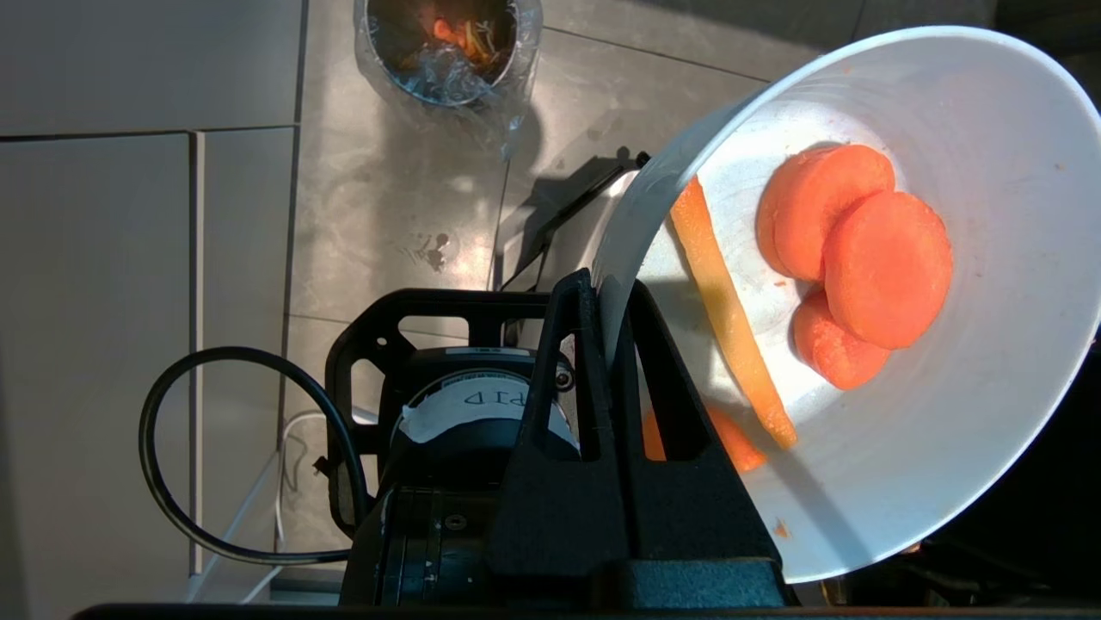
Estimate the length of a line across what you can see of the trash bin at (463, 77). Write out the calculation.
True span ≈ 21.4 cm
Endpoints: (365, 77), (532, 77)
Span in pixels = 532 − 365 = 167 px
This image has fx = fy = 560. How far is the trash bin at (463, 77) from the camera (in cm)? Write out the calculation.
Distance from the camera = focal length × true span / span in pixels = 560 × 21.4 / 167 = 71.8 cm
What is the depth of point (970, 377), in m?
0.194
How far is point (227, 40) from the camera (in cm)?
59.0
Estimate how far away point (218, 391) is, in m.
0.733
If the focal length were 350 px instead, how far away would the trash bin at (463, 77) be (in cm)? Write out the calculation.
Distance from the camera = focal length × true span / span in pixels = 350 × 21.4 / 167 = 44.9 cm
